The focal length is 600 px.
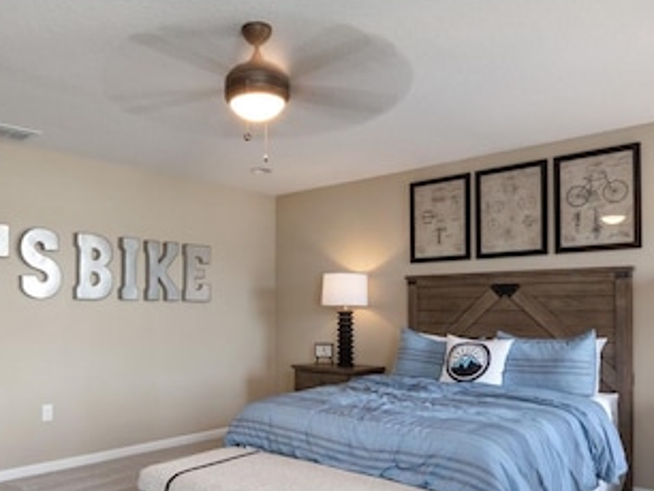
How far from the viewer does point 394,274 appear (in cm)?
522

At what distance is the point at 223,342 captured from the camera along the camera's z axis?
220 inches

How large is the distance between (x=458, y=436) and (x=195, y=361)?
336cm

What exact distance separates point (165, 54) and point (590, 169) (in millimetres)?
2923

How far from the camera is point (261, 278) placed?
237 inches

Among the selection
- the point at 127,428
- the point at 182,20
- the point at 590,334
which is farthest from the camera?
the point at 127,428

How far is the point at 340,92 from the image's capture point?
343 centimetres

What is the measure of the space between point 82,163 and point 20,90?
1396 mm

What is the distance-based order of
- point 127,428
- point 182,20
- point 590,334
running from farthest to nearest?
1. point 127,428
2. point 590,334
3. point 182,20

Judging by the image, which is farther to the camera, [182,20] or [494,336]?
[494,336]

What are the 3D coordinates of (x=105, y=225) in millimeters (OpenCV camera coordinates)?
(-1794, -146, 4728)

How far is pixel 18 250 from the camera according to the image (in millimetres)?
4173

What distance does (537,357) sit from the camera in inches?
151

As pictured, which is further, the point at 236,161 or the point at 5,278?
the point at 236,161

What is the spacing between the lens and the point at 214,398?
5.46 metres

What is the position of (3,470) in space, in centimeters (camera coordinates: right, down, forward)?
(-230, 160, 391)

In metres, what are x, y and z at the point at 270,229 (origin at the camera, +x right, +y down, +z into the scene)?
(-0.61, -0.13, 6.17)

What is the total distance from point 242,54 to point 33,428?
3.09 metres

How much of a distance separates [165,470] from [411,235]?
304cm

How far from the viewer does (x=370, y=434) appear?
2.69 m

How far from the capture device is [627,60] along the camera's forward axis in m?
3.15

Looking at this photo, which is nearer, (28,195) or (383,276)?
(28,195)

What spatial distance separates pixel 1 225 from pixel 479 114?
328cm
